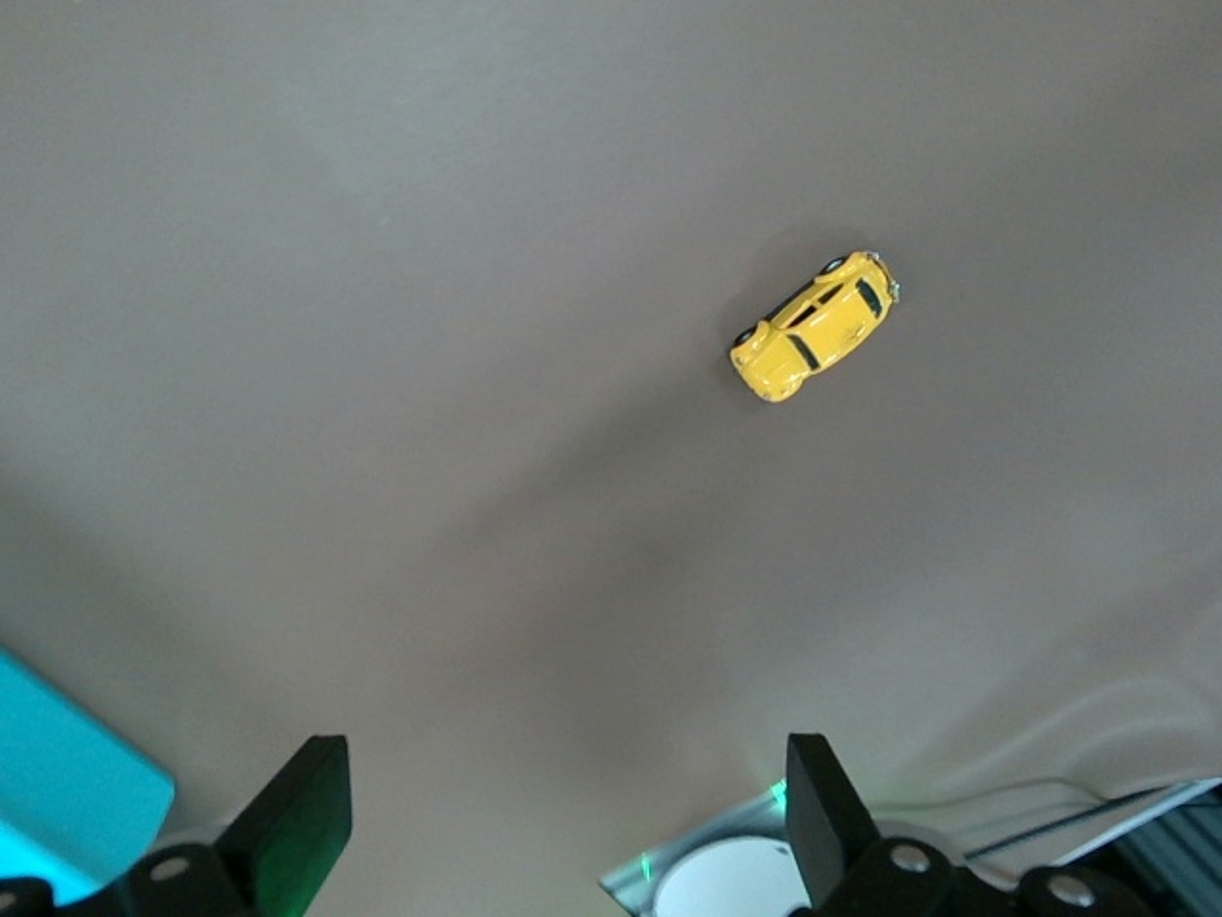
- What length does the yellow beetle car have in mm? Format: JSON
- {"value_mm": 108}
- Can you tell whether the yellow beetle car is broader than 100 mm? Format: JSON
- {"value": false}
- Checking: how far is the yellow beetle car from my camera right now in mm? Format: JSON
- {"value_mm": 439}
